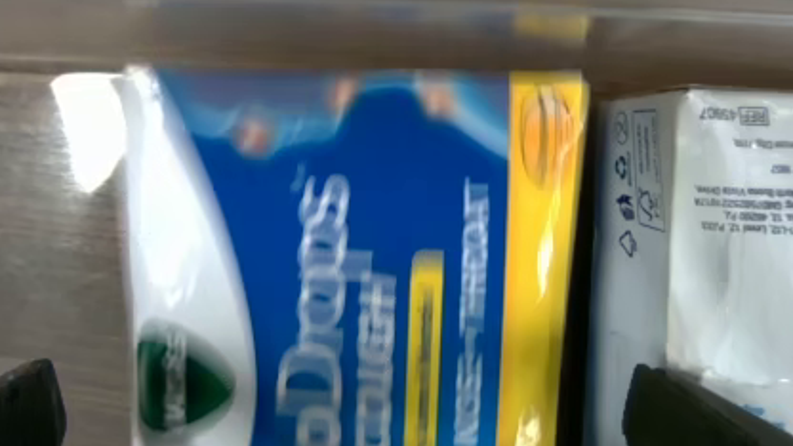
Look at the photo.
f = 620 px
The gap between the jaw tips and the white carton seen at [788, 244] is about 7.1 centimeters.
